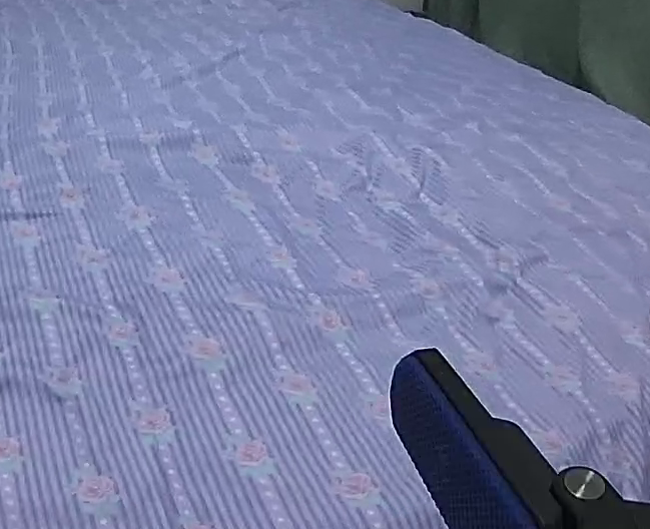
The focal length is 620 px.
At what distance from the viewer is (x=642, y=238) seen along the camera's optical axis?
63.8cm

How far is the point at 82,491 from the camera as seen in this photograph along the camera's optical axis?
0.331 meters

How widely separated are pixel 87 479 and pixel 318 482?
140 millimetres

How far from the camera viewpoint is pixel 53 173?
1.809ft

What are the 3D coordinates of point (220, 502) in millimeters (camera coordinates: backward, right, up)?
(-345, -54, -142)

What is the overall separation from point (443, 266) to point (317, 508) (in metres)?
0.265

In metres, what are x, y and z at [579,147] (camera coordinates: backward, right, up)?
(-0.780, 0.354, 0.140)

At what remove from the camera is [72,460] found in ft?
1.129

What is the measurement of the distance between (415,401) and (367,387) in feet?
1.075

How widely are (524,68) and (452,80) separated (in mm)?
221

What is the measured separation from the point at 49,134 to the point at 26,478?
419 mm

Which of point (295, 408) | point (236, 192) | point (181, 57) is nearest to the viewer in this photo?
point (295, 408)

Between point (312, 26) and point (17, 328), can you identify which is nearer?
point (17, 328)

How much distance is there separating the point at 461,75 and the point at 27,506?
86.7 cm

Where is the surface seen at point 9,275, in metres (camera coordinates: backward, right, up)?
(-0.444, -0.248, -0.013)

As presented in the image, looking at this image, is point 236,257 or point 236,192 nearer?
point 236,257

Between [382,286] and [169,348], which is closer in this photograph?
[169,348]

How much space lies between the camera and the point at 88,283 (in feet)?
1.495

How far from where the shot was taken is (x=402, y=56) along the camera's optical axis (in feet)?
3.270

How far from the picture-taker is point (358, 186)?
2.078ft

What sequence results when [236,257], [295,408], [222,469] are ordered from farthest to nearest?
1. [236,257]
2. [295,408]
3. [222,469]

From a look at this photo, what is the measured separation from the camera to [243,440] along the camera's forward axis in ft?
1.245

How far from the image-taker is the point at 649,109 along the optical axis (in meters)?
1.561
